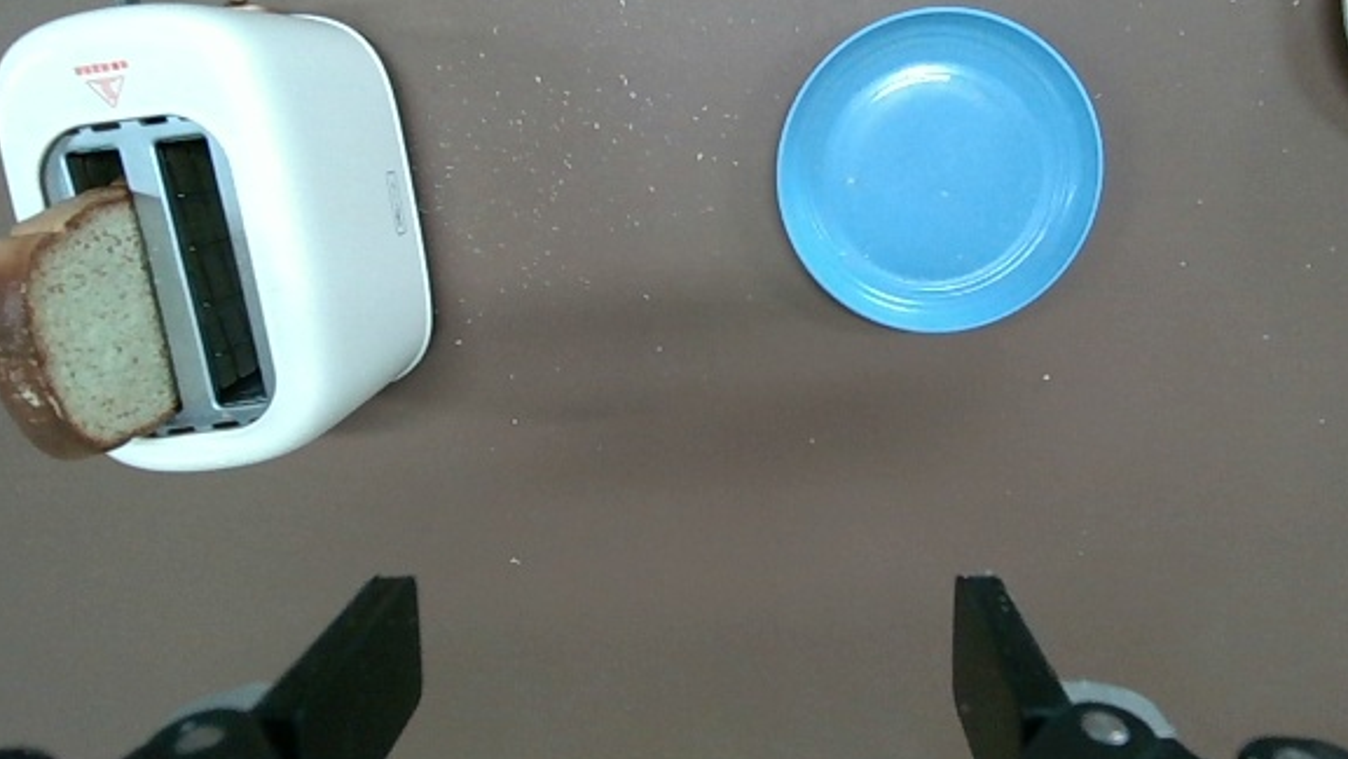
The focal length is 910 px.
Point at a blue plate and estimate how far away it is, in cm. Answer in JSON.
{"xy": [939, 165], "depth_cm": 56.6}
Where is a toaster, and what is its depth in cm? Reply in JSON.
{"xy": [249, 125], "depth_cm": 40.9}
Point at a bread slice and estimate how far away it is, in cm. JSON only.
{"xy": [80, 359], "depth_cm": 37.3}
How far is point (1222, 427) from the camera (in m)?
0.60
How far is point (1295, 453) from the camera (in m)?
0.61
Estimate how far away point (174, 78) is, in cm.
40.2
